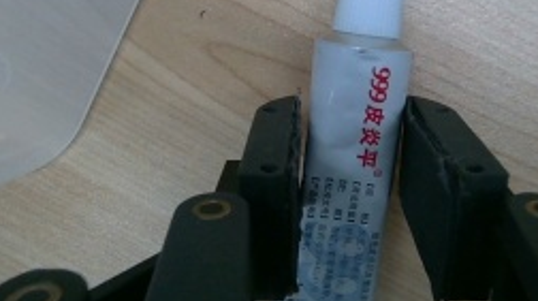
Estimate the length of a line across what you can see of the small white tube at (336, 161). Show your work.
True span: about 1.7 cm
Endpoints: (306, 156), (392, 171)
Apparent span = sqrt((392 - 306)^2 + (171 - 156)^2) = 87 px
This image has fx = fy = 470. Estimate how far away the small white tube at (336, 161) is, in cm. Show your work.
Depth = focal length * true span / apparent span = 470 * 1.7 / 87 = 9.2 cm
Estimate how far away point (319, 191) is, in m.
0.089
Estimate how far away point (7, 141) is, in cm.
12.4
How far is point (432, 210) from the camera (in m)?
0.079
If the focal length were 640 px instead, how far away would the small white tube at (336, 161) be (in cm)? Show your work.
Depth = focal length * true span / apparent span = 640 * 1.7 / 87 = 12.5 cm
